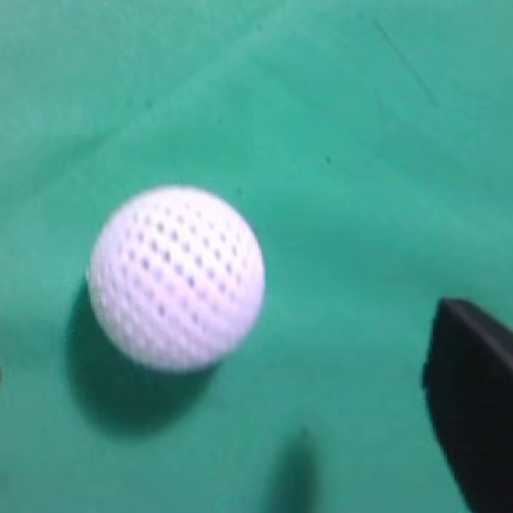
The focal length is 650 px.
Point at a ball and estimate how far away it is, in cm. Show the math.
Pixel: (176, 278)
Opposite edges: (112, 342), (241, 214)
Size in pixels = sqrt((241 - 112)^2 + (342 - 214)^2) = 182 px
True size ≈ 3.9 cm
Distance = focal length * true size / size in pixels = 650 * 3.9 / 182 = 13.9 cm
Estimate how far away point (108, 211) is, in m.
0.166
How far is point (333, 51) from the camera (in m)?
0.173
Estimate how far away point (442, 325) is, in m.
0.111
